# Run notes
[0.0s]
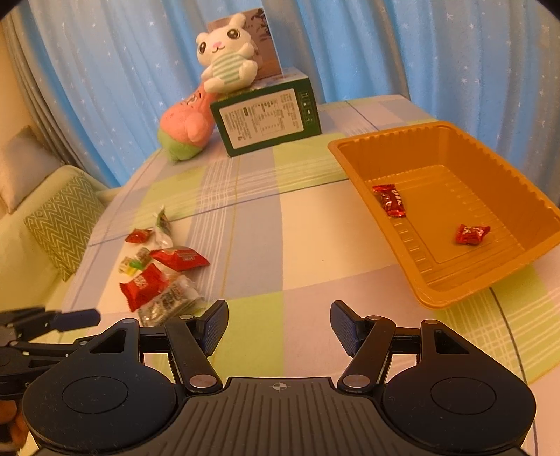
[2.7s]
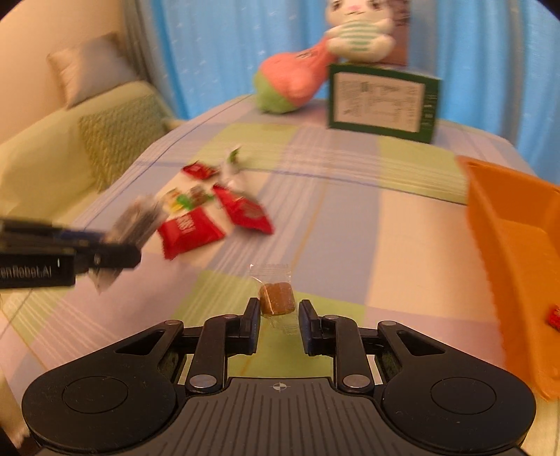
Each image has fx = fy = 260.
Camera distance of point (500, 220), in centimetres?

24.9 cm

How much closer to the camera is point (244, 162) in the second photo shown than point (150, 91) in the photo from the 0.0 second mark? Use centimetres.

42.9 cm

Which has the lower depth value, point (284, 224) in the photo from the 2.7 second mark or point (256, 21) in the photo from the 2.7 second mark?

point (284, 224) in the photo from the 2.7 second mark

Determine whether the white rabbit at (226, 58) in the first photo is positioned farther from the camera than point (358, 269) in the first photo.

yep

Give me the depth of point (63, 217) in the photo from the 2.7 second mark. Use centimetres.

91.6 cm

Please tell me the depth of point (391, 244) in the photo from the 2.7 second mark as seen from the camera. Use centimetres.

24.2 cm

